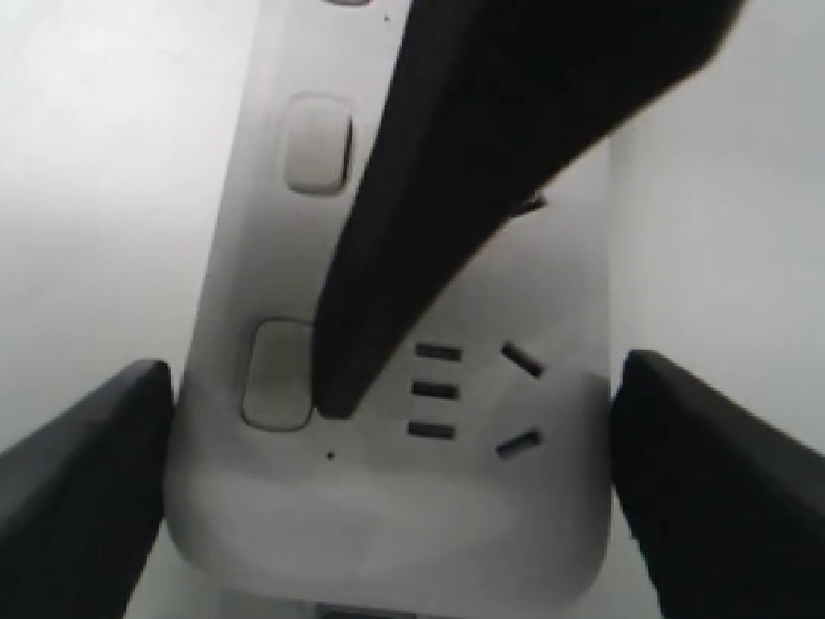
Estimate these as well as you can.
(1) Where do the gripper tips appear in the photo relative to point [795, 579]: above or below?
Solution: above
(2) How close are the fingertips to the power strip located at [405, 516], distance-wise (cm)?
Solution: 1.5
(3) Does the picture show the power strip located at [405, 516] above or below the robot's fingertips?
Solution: below
